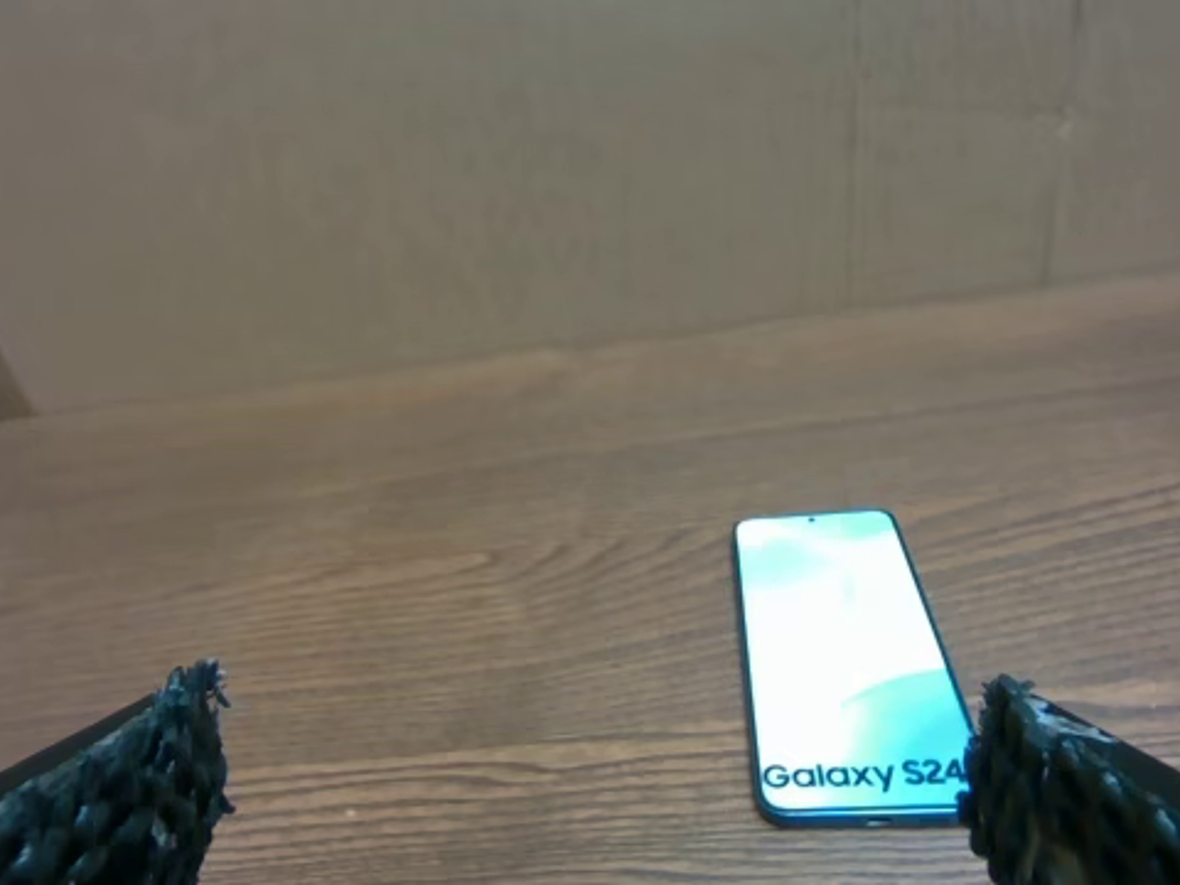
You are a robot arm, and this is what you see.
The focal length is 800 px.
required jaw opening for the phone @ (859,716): 0.074 m
